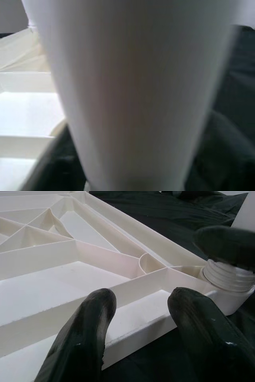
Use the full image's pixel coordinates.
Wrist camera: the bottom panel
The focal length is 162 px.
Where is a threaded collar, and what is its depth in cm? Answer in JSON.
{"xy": [227, 276], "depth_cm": 12.6}
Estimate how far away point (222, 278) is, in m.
0.129
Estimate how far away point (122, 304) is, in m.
0.148
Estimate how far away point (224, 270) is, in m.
0.126
